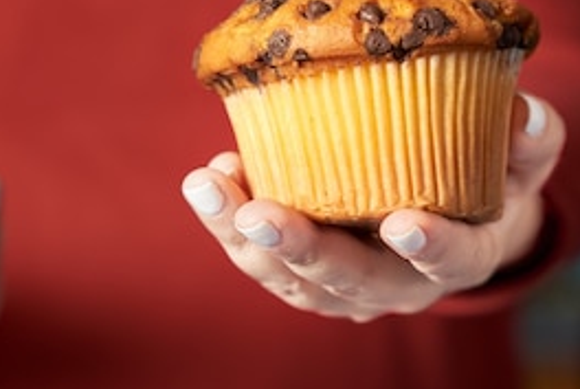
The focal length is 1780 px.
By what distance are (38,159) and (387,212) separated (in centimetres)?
37

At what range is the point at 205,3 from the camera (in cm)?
80

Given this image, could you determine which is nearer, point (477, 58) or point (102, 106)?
point (477, 58)

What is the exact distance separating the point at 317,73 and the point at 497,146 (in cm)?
6

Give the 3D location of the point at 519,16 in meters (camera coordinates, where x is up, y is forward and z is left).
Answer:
(0.06, 0.58, -0.07)

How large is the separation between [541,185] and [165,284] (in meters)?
0.31

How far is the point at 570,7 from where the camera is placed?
0.79 metres

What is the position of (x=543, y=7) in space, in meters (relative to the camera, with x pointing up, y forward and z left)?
(0.08, 0.78, -0.11)

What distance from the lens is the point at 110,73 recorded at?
0.86 metres

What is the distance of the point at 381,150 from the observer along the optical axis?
0.57 metres

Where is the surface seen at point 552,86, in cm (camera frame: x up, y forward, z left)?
(4, 70, -10)

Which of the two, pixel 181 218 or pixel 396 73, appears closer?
pixel 396 73

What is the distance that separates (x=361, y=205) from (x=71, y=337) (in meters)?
0.40

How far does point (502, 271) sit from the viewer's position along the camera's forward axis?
2.12 ft

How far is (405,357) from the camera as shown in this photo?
919 mm

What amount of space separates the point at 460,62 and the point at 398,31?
25mm

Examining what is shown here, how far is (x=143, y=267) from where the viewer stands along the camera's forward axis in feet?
2.96

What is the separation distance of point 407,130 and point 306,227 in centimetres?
6

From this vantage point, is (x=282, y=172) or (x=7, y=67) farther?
(x=7, y=67)

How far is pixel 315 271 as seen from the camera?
53cm

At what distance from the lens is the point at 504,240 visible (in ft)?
2.01
